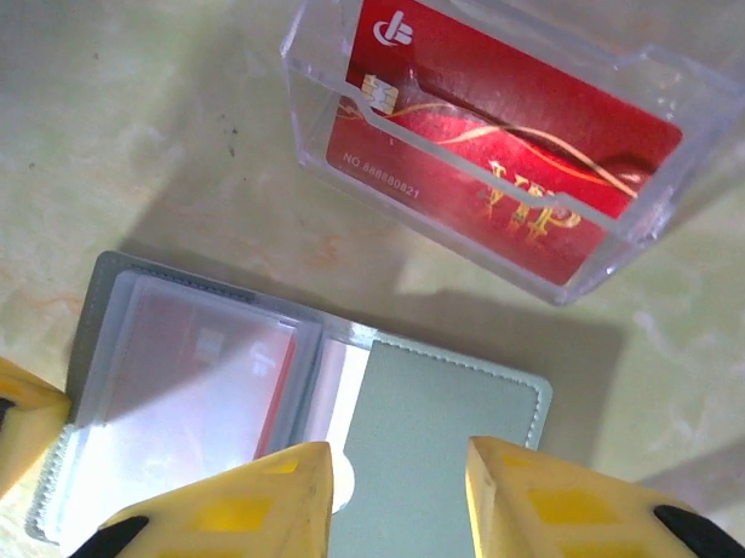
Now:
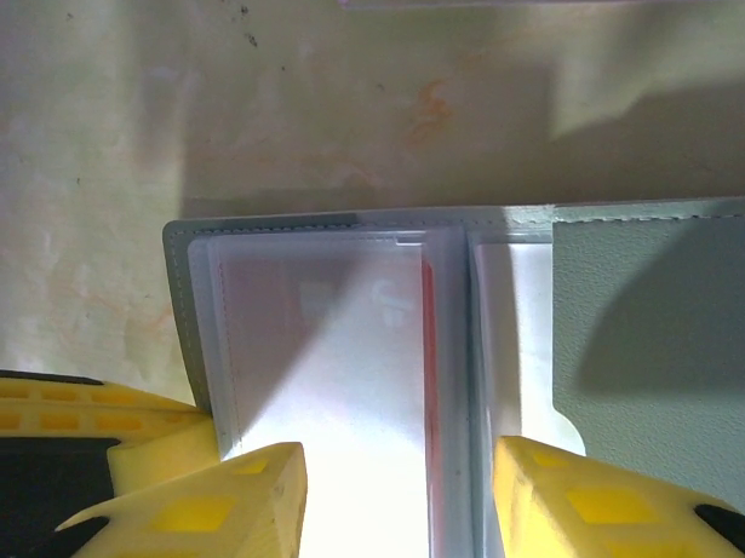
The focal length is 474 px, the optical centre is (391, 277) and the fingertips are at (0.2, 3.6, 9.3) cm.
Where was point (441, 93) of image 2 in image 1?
[336, 244]
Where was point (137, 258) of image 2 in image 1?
[56, 247]
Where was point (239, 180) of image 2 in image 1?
[177, 232]
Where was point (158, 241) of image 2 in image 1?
[85, 245]
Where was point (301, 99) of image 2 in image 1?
[247, 203]
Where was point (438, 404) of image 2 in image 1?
[270, 434]
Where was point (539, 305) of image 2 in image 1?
[353, 386]
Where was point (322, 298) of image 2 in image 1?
[214, 343]
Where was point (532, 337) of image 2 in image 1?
[343, 404]
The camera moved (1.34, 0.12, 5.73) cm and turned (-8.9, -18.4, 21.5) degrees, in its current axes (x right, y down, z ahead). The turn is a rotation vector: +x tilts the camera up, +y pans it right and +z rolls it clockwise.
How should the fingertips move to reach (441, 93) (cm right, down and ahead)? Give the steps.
In image 1: (336, 244)
Lens distortion: small
With the camera's turn undone = (336, 244) rotated by (8.9, 18.4, -21.5) degrees = (464, 163)
Parallax in y = 163 - 93 = 70 px
Pixels from centre = 163 - 277 = -114 px
Depth = (focal length * move down - pixels from centre * move ahead) / parallax = (474 * 0.12 - (-114) * 5.73) / 70 = (56.88 - (-653.22)) / 70 = 710.1 / 70 = 10.1 cm
Right of the camera = (x - centre x) * depth / focal length = (441 - 391) * 10.1 / 474 = 1.1 cm
Down from the camera = (y - centre y) * depth / focal length = (93 - 277) * 10.1 / 474 = -3.9 cm
Offset = (right, down, depth) - fingertips = (1.1, -3.9, 10.1) - (0.2, 3.6, 9.3) = (0.9, -7.5, 0.8) cm
Between the fingers? no
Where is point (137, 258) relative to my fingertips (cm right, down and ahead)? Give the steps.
In image 1: (56, 247)
Lens distortion: small
With the camera's turn undone = (56, 247) rotated by (8.9, 18.4, -21.5) degrees = (242, 265)
Parallax in x = 242 - 137 = 105 px
Pixels from centre = 242 - 391 = -149 px
Depth = (focal length * move right - pixels from centre * move ahead) / parallax = (474 * 1.34 - (-149) * 5.73) / 105 = (635.16 - (-853.77)) / 105 = 1488.93 / 105 = 14.2 cm
Right of the camera = (x - centre x) * depth / focal length = (137 - 391) * 14.2 / 474 = -7.6 cm
Down from the camera = (y - centre y) * depth / focal length = (258 - 277) * 14.2 / 474 = -0.6 cm
Offset = (right, down, depth) - fingertips = (-7.6, -0.6, 14.2) - (0.2, 3.6, 9.3) = (-7.8, -4.2, 4.9) cm
Between the fingers? no
